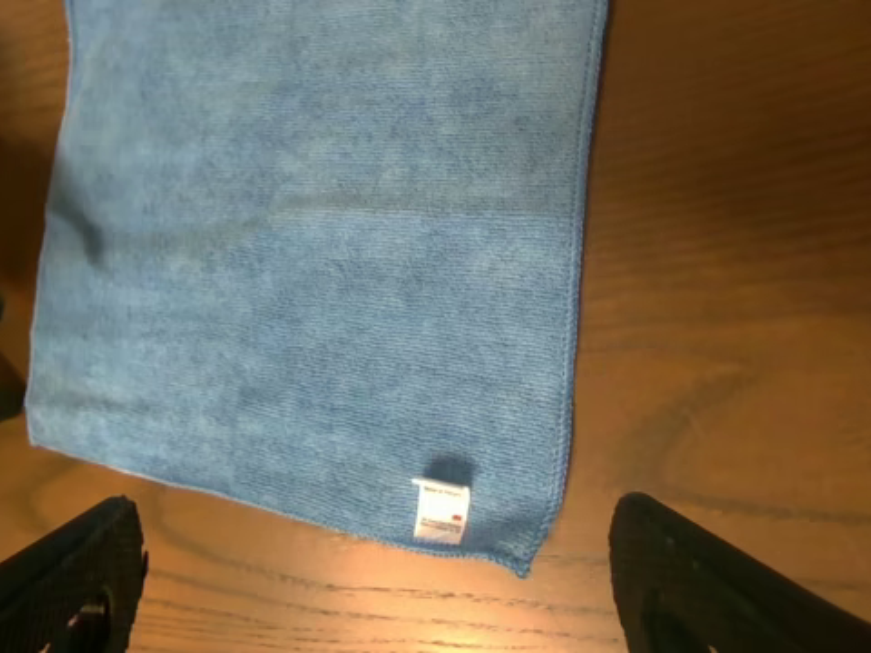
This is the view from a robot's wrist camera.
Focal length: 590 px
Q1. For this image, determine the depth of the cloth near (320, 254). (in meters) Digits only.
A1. 0.275

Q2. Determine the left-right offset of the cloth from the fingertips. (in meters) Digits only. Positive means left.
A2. 0.024

